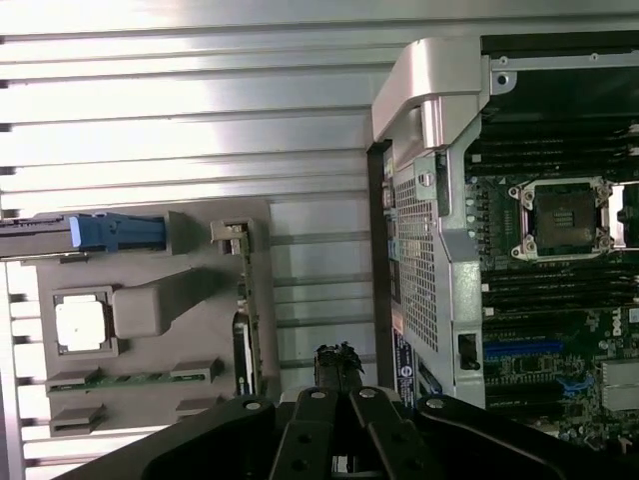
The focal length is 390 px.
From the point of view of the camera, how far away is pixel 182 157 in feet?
1.207

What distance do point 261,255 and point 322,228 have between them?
63 mm

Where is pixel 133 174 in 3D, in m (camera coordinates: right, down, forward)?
(-0.174, -0.066, 0.367)

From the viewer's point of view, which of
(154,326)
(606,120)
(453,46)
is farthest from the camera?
(606,120)

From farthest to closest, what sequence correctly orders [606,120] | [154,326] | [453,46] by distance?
[606,120] → [154,326] → [453,46]

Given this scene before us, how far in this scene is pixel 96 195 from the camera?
368 mm

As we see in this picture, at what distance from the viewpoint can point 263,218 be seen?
1.205ft

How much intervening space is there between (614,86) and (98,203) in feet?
1.385

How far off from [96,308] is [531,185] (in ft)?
1.343

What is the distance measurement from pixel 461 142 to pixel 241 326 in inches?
7.78

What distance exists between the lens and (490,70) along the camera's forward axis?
8.17 inches

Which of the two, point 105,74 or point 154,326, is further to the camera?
point 105,74

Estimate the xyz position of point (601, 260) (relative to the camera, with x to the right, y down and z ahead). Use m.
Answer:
(0.264, 0.015, 0.362)

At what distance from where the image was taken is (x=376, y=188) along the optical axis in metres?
0.355

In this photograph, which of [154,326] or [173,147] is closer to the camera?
[154,326]

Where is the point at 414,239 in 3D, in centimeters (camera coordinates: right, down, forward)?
(6.6, -0.3, 27.2)

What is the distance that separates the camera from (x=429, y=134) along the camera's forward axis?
0.705 feet

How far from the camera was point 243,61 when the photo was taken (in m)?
0.366

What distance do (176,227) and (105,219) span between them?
0.350 feet

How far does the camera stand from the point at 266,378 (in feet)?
1.213

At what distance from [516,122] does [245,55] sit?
25.6 centimetres

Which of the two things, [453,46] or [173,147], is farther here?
[173,147]

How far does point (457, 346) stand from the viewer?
21.1 cm
